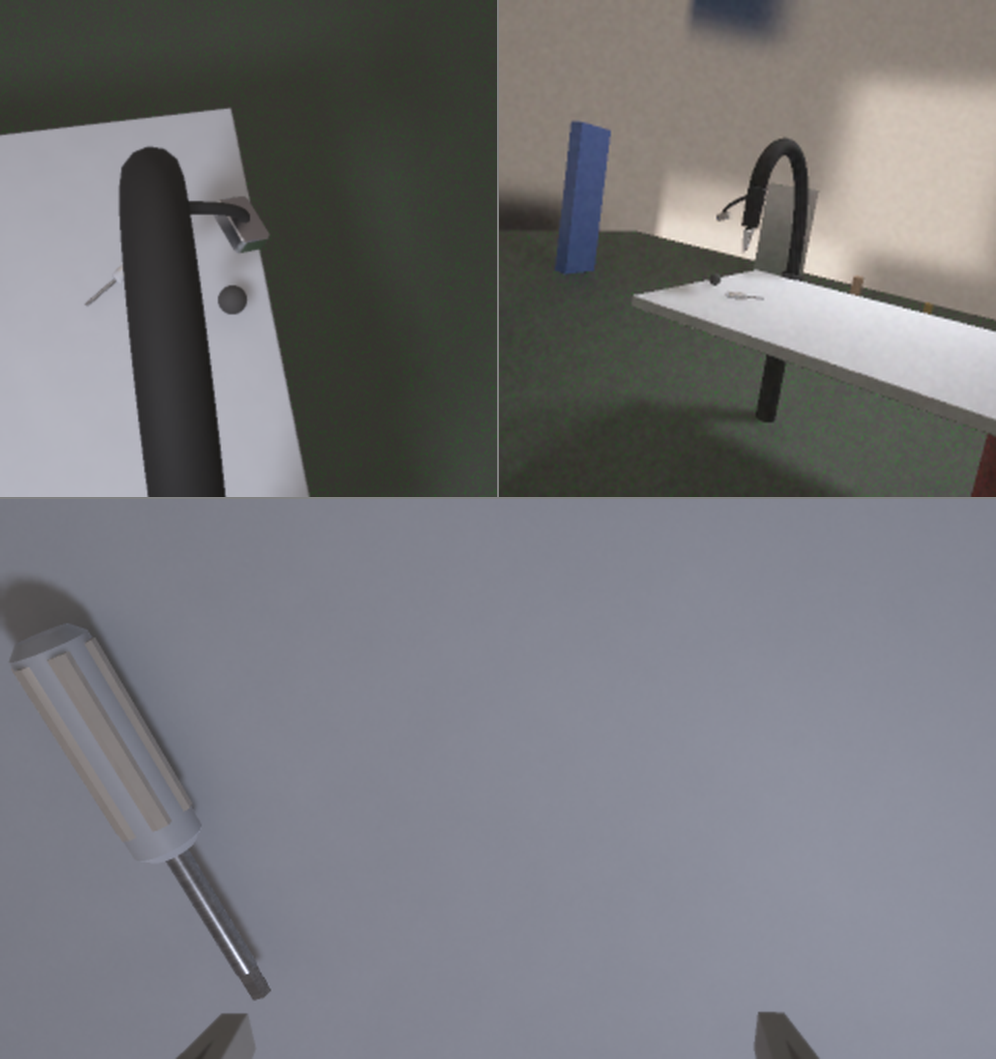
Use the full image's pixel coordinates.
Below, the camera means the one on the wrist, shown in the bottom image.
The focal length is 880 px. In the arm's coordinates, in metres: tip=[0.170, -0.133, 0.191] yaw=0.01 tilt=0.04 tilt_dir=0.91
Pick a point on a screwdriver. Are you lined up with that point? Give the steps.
Screwdriver: pixel (125, 770)
Where the gripper would land: (527, 685)
Offset right in the image ≈ -0.101 m
Offset up in the image ≈ -0.014 m
Image right, in the arm's axes = (cos(yaw), sin(yaw)) = (cos(0.01), sin(0.01)) = (1.000, 0.010)
Image up, in the arm's axes = (-sin(yaw), cos(yaw)) = (-0.010, 1.000)
Move = offset right × image right + offset up × image up = -0.101 × (1.000, 0.010) + (-0.014) × (-0.010, 1.000) = (-0.101, -0.015) m
Target = tip + move = (0.170, -0.133) + (-0.101, -0.015) = (0.069, -0.148) m
Length of the move = √((-0.101)² + (-0.015)²) = 0.102 m
Lined up (within 0.02 m)? 0.102 ≥ 0.02, so no
